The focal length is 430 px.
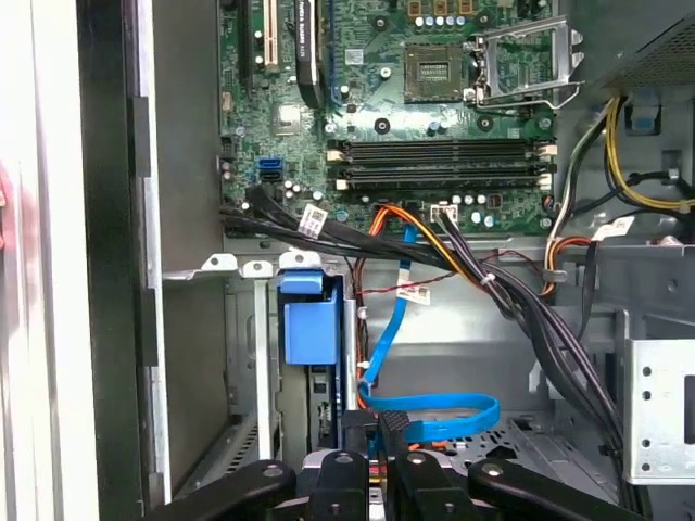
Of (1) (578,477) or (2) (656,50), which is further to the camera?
(1) (578,477)

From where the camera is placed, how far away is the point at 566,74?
0.287 metres

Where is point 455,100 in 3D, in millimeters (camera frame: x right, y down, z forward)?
(80, -119, 311)

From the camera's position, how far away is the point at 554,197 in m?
0.307

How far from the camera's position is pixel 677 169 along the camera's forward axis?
31.7 centimetres

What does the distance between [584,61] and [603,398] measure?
8.41 inches

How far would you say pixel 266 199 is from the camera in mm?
264

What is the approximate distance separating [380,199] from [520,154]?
0.343ft

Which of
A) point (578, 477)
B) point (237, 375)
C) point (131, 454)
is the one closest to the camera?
point (131, 454)

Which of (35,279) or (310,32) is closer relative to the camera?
(310,32)

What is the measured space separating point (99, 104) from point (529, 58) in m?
0.283

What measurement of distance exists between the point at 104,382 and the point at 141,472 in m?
0.039

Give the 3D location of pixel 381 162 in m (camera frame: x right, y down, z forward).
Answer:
(0.026, -0.074, 0.308)

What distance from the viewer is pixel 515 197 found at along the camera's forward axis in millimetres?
313

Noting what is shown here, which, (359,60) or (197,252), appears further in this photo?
(359,60)

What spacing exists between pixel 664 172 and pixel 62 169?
1.529ft

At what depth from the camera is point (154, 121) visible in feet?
0.555

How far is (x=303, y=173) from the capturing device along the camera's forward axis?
0.318m

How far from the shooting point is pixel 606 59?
0.845 ft

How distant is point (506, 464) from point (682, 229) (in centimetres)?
28.9

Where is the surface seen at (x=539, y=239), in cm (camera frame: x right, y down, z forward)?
(14.5, -1.9, 32.0)

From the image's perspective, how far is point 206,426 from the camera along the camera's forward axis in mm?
274

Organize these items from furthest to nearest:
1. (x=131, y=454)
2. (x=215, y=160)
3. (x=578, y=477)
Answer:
(x=215, y=160)
(x=578, y=477)
(x=131, y=454)
